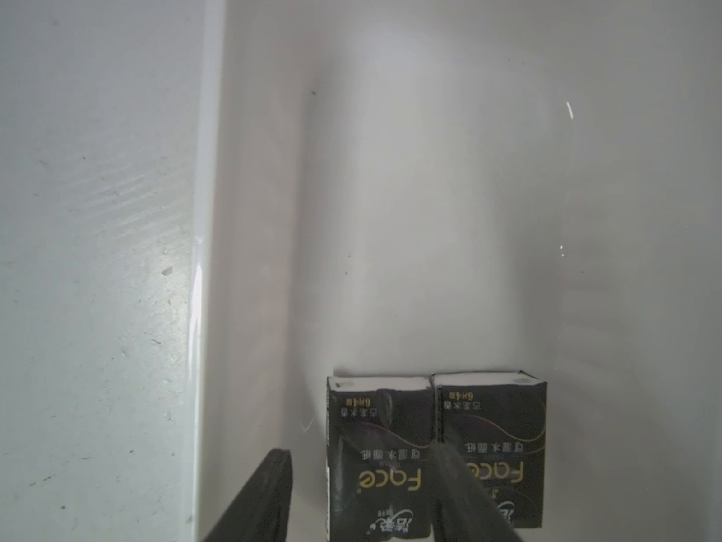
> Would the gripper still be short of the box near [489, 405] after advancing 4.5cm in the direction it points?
no
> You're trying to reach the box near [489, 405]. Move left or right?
right
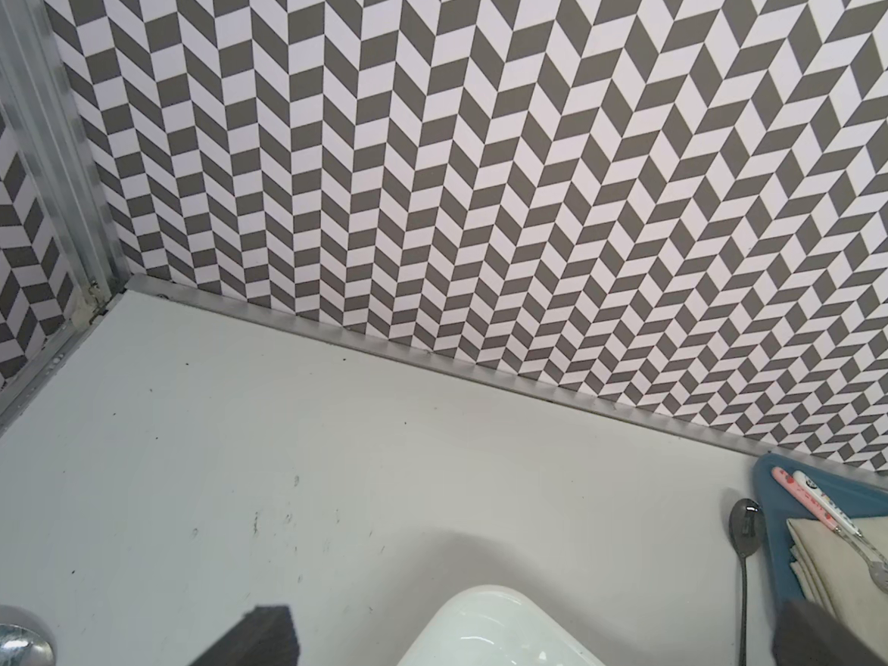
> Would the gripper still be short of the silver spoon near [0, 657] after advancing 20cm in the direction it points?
no
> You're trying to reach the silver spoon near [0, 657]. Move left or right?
left
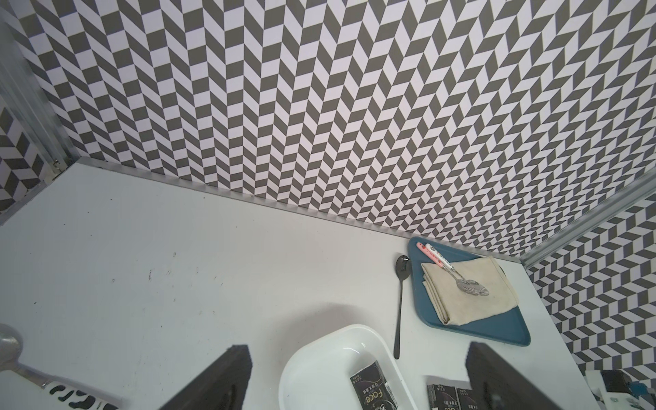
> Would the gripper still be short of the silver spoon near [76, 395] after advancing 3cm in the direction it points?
yes
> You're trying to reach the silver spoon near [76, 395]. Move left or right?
left
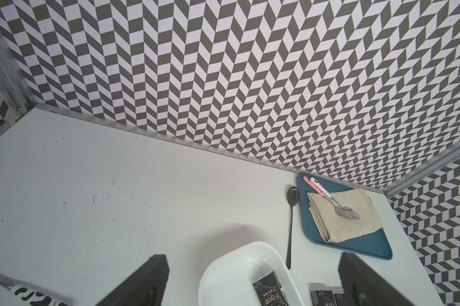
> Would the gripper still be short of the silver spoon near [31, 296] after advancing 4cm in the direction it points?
yes
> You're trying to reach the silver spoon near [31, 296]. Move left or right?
left
